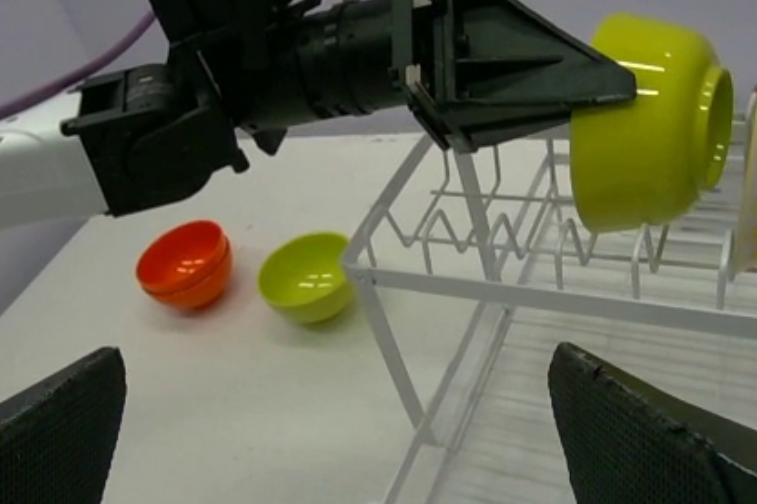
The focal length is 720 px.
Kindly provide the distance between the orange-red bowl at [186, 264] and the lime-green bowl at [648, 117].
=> Straight line: 63.3 centimeters.
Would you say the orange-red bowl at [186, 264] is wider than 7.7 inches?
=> no
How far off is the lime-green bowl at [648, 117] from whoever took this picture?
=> The depth is 31.8 centimeters.
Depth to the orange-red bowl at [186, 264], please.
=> That's 85.7 centimeters.
